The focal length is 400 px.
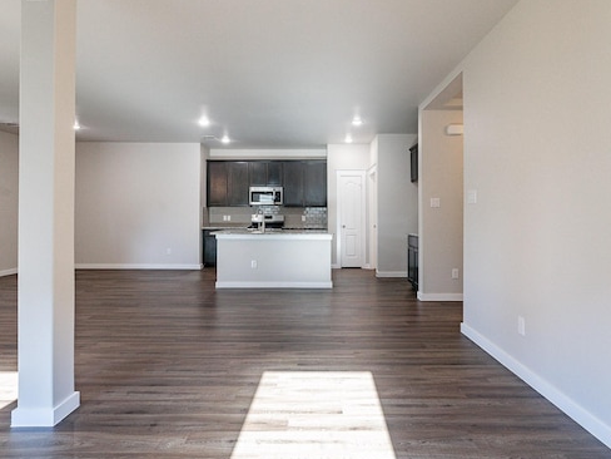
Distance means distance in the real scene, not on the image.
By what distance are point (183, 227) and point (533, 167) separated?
7367 millimetres

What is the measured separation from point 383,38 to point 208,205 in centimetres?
650

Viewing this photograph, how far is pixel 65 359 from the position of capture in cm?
219

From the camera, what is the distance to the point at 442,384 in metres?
2.54

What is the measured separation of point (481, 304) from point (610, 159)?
70.3 inches

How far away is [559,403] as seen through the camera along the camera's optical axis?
2.20m

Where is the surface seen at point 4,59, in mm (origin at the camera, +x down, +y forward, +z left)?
(-1682, 4172, 2987)

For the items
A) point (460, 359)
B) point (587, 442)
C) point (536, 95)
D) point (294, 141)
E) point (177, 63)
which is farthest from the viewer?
point (294, 141)

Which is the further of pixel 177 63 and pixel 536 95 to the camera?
pixel 177 63

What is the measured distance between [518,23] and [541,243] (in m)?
1.54

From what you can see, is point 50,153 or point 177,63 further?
point 177,63

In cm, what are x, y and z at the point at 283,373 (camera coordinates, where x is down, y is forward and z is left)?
(100, 277, 15)

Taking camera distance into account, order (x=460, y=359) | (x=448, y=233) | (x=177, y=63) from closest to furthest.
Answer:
(x=460, y=359), (x=177, y=63), (x=448, y=233)

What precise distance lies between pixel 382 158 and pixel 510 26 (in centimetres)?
447

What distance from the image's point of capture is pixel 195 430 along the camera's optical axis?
202 centimetres

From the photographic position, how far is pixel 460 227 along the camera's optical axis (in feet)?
16.9

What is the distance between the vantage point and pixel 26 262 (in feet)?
6.73

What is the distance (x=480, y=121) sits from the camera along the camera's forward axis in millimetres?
3391

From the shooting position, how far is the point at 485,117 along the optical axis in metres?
3.29

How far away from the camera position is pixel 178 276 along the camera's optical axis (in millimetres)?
7634

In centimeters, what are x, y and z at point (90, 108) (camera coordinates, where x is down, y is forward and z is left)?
(-172, 594, 306)

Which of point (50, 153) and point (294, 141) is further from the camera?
point (294, 141)

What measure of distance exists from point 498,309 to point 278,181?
6.56 m
